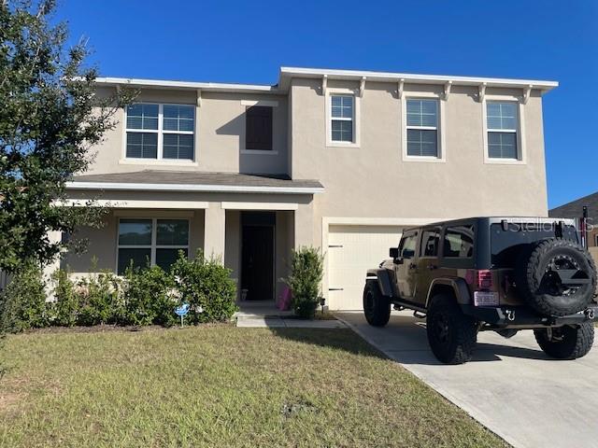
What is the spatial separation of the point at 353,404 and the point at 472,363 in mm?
2705

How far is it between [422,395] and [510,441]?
125 cm

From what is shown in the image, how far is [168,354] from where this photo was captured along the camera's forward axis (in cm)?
697

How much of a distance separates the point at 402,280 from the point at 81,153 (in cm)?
608

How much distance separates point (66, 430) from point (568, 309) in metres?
5.94

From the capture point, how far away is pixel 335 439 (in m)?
4.06

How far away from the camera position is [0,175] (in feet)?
13.6

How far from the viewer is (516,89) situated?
1333 centimetres

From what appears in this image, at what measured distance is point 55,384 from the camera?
5.52m

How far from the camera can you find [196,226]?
12.8 metres

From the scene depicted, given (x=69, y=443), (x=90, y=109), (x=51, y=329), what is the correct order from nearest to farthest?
(x=69, y=443)
(x=90, y=109)
(x=51, y=329)

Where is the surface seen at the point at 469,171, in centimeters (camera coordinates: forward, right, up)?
(1309, 488, 151)

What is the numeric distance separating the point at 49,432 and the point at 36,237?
6.13 ft

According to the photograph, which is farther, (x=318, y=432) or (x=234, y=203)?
(x=234, y=203)

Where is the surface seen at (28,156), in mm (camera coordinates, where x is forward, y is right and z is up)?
(4422, -2615, 655)

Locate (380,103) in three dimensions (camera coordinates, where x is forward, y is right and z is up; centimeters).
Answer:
(1295, 231, 342)

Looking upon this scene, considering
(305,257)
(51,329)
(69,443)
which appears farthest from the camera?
(305,257)

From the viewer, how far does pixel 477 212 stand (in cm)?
1298

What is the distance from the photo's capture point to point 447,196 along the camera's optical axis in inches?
511

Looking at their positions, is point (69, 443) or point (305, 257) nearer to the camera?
point (69, 443)

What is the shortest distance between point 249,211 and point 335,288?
11.0 feet

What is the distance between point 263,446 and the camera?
154 inches

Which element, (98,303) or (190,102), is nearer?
(98,303)
